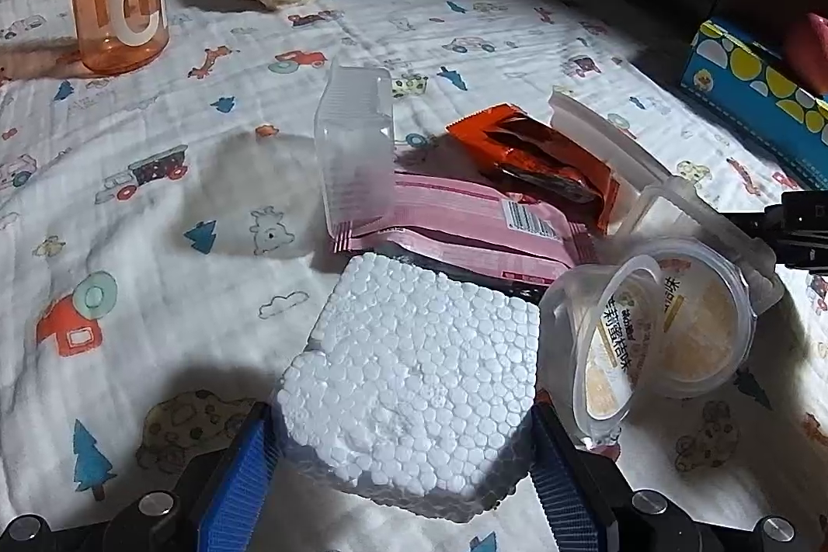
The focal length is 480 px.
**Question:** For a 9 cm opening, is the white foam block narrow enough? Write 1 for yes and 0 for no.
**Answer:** 1

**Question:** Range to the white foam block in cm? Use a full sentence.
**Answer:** The white foam block is at a depth of 11.5 cm.

